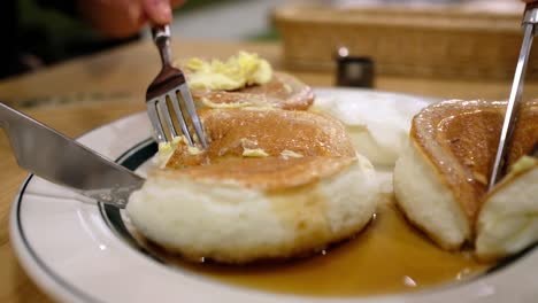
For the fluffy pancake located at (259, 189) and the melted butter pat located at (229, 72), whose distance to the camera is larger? the melted butter pat
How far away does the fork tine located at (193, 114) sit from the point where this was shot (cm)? 37.3 cm
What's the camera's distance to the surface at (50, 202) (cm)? 32.4 cm
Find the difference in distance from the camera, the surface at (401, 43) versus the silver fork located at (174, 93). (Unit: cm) 21.3 cm
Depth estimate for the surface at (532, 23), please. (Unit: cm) 36.3 cm
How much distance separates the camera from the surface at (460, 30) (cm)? 57.4 cm
